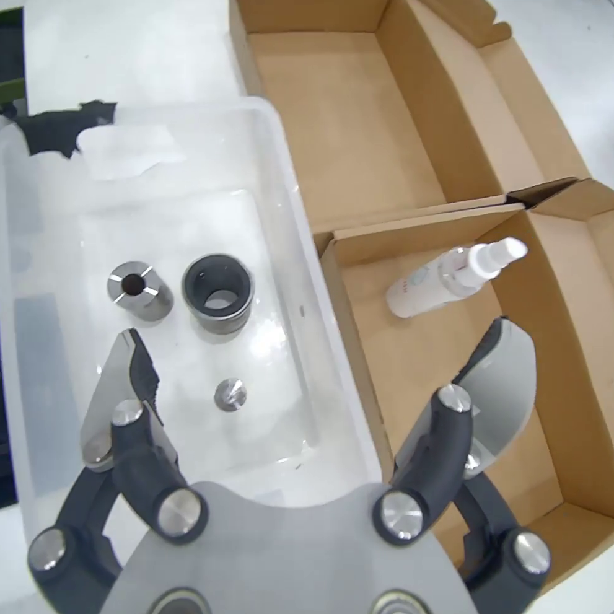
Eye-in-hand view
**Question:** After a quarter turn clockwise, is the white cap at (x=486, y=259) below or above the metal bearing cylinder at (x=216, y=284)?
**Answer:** below

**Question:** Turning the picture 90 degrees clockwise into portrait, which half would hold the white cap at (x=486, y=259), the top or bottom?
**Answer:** bottom

